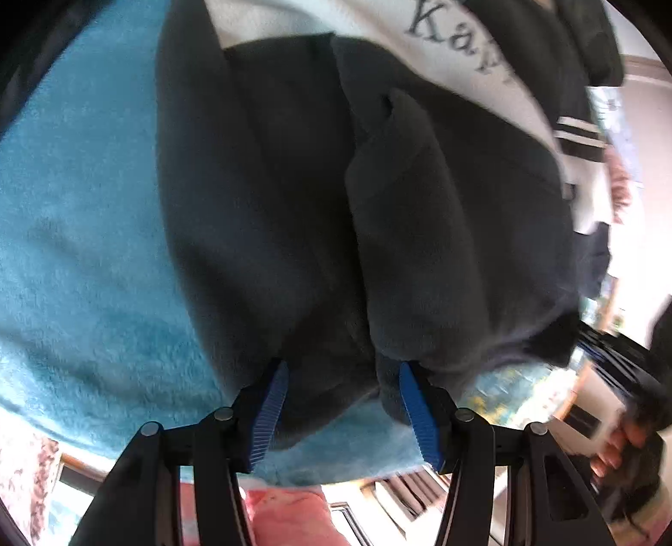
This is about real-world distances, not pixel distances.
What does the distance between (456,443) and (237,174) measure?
129mm

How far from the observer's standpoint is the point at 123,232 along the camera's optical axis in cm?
9.8

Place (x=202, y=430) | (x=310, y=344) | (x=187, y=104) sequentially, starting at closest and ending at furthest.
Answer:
(x=202, y=430), (x=187, y=104), (x=310, y=344)

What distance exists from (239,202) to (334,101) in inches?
2.71

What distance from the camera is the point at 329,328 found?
0.427 feet

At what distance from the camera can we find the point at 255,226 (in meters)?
0.108

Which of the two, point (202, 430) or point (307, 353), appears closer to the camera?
point (202, 430)

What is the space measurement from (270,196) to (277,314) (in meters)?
0.054

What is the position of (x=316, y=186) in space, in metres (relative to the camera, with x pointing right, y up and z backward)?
(-0.009, 0.039, -0.117)

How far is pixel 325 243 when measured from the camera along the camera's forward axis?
12.2 centimetres

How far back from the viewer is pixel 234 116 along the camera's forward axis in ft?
0.321

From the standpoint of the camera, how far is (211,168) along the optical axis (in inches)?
3.87

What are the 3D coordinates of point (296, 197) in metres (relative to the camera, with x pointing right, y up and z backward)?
(-0.018, 0.034, -0.115)

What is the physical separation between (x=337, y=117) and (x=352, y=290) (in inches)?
3.39

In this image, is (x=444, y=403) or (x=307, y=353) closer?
(x=444, y=403)

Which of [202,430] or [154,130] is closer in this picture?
[202,430]

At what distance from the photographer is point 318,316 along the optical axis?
128 millimetres

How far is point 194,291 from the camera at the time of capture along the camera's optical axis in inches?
4.27

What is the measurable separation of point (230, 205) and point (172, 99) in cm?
6.3

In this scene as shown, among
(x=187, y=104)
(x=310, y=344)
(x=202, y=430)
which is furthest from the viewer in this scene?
(x=310, y=344)

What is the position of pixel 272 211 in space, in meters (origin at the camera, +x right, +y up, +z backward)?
(-0.027, 0.027, -0.111)

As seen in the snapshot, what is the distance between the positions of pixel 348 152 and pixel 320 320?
83 mm

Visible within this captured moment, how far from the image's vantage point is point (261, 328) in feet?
0.396
